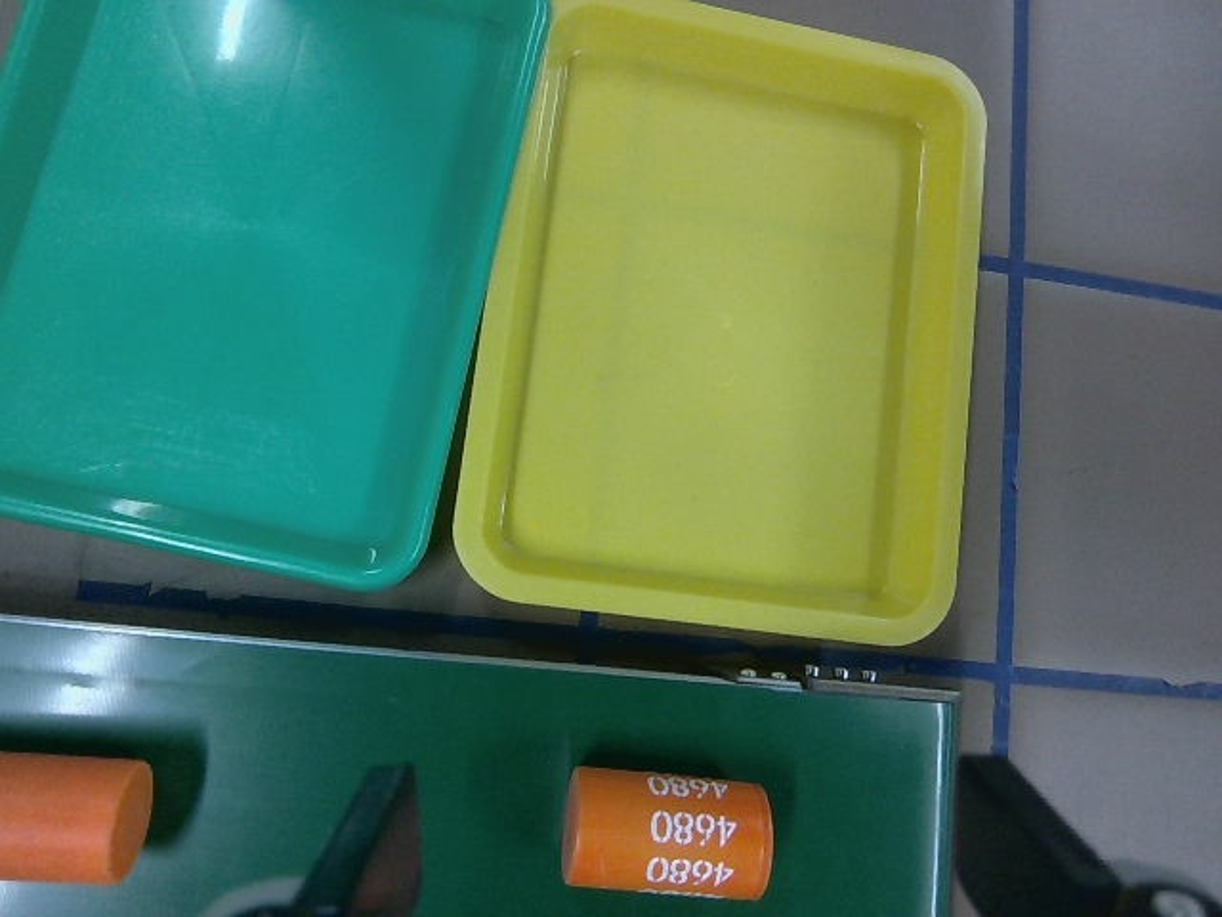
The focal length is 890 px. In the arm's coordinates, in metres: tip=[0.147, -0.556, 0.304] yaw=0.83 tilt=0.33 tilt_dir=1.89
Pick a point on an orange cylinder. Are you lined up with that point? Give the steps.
Orange cylinder: at (642, 831)
Spot straight below the gripper: (558, 685)
Error right in the image ≈ 0.029 m
Error up in the image ≈ -0.056 m
Image right, in the arm's axes = (cos(yaw), sin(yaw)) = (cos(0.83), sin(0.83)) = (0.675, 0.738)
Image up, in the arm's axes = (-sin(yaw), cos(yaw)) = (-0.738, 0.675)
Move = error right × image right + error up × image up = 0.029 × (0.675, 0.738) + (-0.056) × (-0.738, 0.675) = (0.061, -0.016) m
Target = tip + move = (0.147, -0.556) + (0.061, -0.016) = (0.208, -0.572) m
Distance to move = √(0.061² + (-0.016)²) = 0.063 m
Lined up (within 0.02 m)? 0.063 ≥ 0.02, so no
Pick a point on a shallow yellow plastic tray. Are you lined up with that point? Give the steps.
Shallow yellow plastic tray: at (718, 425)
Spot straight below the gripper: (558, 685)
Error right in the image ≈ 0.094 m
Error up in the image ≈ 0.130 m
Image right, in the arm's axes = (cos(yaw), sin(yaw)) = (cos(0.83), sin(0.83)) = (0.675, 0.738)
Image up, in the arm's axes = (-sin(yaw), cos(yaw)) = (-0.738, 0.675)
Move = error right × image right + error up × image up = 0.094 × (0.675, 0.738) + 0.130 × (-0.738, 0.675) = (-0.032, 0.157) m
Target = tip + move = (0.147, -0.556) + (-0.032, 0.157) = (0.115, -0.399) m
Distance to move = √((-0.032)² + 0.157²) = 0.160 m
Lined up (within 0.02 m)? 0.160 ≥ 0.02, so no
